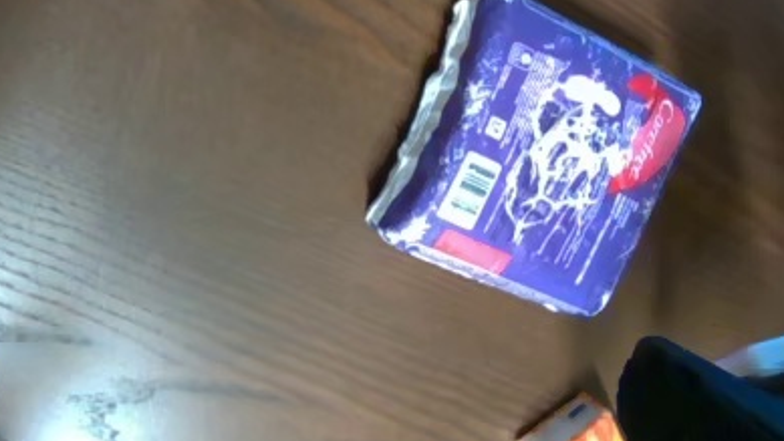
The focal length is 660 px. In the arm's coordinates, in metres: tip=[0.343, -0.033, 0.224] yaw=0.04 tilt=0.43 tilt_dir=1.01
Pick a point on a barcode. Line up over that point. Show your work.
Barcode: pixel (468, 194)
Going straight down, the gripper lands at: (177, 162)
Error right in the image: about 0.126 m
Error up in the image: about -0.010 m
Image right, in the arm's axes = (cos(yaw), sin(yaw)) = (cos(0.04), sin(0.04)) = (0.999, 0.040)
Image up, in the arm's axes = (-sin(yaw), cos(yaw)) = (-0.040, 0.999)
Move = error right * image right + error up * image up = 0.126 * (0.999, 0.040) + (-0.010) * (-0.040, 0.999) = (0.126, -0.005) m
Target = tip + move = (0.343, -0.033) + (0.126, -0.005) = (0.469, -0.038) m
Length of the move = sqrt(0.126^2 + (-0.005)^2) = 0.126 m
Already lined up (within 0.02 m)? 0.126 >= 0.02, so no
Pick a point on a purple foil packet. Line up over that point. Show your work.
Purple foil packet: pixel (553, 119)
Going straight down, the gripper lands at: (177, 162)
Error right in the image: about 0.165 m
Error up in the image: about 0.023 m
Image right, in the arm's axes = (cos(yaw), sin(yaw)) = (cos(0.04), sin(0.04)) = (0.999, 0.040)
Image up, in the arm's axes = (-sin(yaw), cos(yaw)) = (-0.040, 0.999)
Move = error right * image right + error up * image up = 0.165 * (0.999, 0.040) + 0.023 * (-0.040, 0.999) = (0.164, 0.030) m
Target = tip + move = (0.343, -0.033) + (0.164, 0.030) = (0.507, -0.003) m
Length of the move = sqrt(0.164^2 + 0.030^2) = 0.167 m
Already lined up (within 0.02 m)? 0.167 >= 0.02, so no
